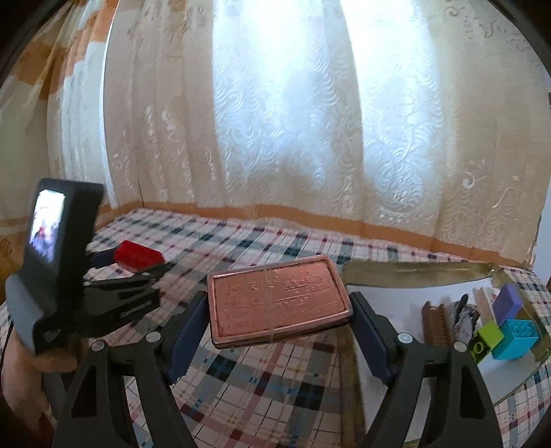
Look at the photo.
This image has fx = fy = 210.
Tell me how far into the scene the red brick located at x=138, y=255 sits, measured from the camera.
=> 201 millimeters.
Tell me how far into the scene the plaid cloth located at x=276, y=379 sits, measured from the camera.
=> 157 millimeters.
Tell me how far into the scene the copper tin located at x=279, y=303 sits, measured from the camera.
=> 102 millimeters.
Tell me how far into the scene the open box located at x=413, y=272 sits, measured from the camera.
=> 229 millimeters.
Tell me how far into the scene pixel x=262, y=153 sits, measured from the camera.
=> 389 millimeters.
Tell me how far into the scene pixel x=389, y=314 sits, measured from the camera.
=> 207 millimeters.
